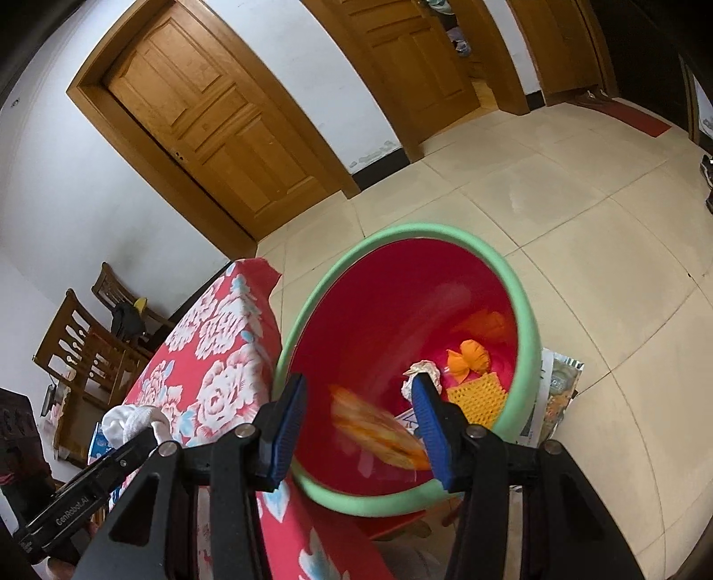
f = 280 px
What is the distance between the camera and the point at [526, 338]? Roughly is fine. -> It's about 14 cm away.
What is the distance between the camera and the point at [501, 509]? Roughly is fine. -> It's about 4 cm away.
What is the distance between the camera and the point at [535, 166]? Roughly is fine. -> It's about 93 cm away.
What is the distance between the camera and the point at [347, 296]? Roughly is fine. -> It's about 31 cm away.
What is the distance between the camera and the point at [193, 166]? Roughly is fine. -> It's about 144 cm away.
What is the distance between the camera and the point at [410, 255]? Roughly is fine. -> It's about 26 cm away.
